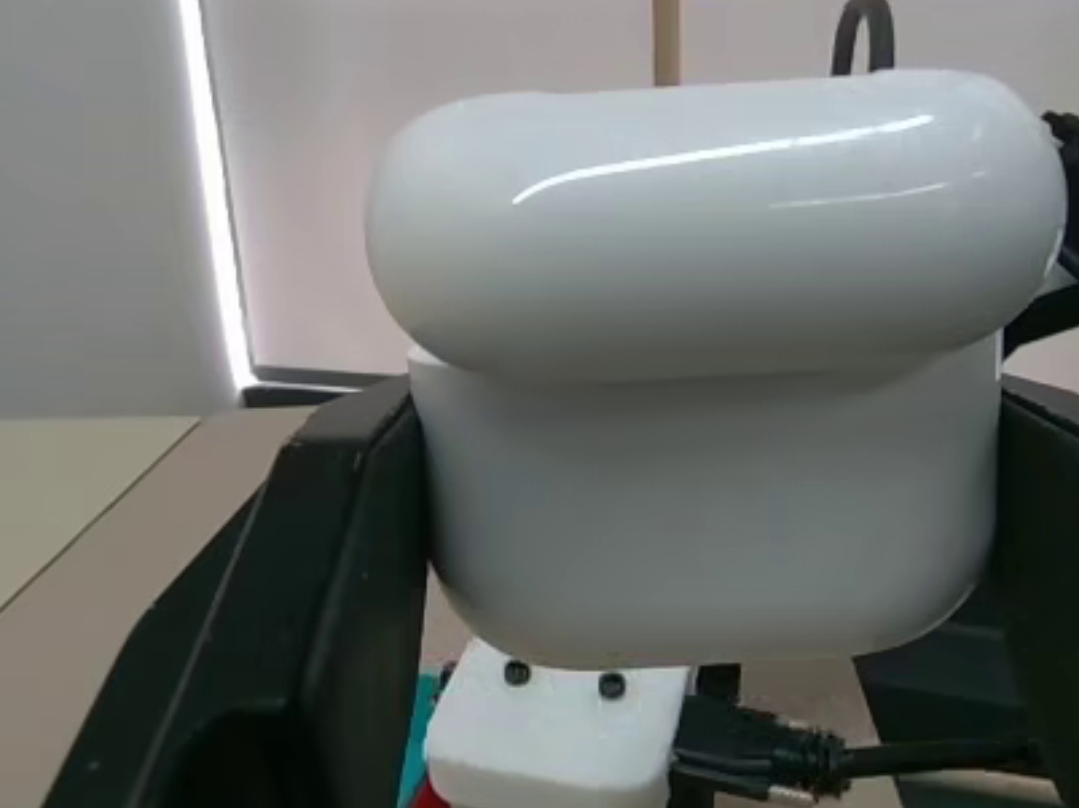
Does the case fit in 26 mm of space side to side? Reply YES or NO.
NO.

